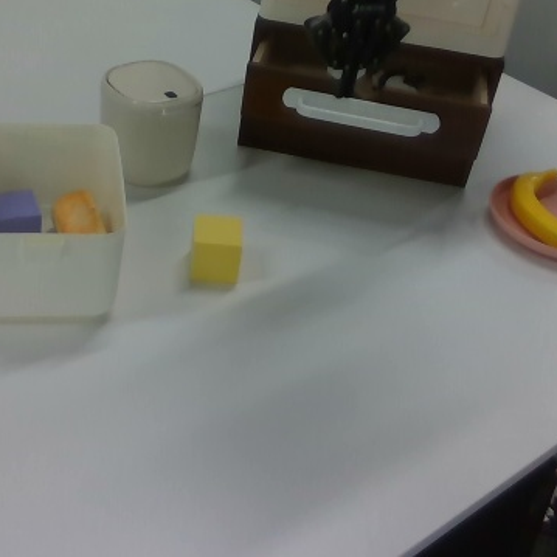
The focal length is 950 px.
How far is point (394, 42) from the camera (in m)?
1.087
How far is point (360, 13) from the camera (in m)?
1.050
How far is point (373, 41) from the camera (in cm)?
107.0
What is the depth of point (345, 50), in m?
1.066
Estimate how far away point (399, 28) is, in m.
1.082
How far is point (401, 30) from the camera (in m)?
1.080
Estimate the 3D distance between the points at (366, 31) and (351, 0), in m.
0.049
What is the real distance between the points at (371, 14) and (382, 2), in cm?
3.8
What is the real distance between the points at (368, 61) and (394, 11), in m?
0.065
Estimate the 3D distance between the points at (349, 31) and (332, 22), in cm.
2.2
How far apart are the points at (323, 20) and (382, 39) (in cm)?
8.9
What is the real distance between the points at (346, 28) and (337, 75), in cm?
6.1
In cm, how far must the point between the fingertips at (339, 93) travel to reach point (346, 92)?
1.1
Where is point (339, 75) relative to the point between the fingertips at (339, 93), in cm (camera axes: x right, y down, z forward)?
-0.4, -1.9, -2.5
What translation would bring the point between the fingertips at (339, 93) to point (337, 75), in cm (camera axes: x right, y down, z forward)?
-0.6, -1.9, -2.6
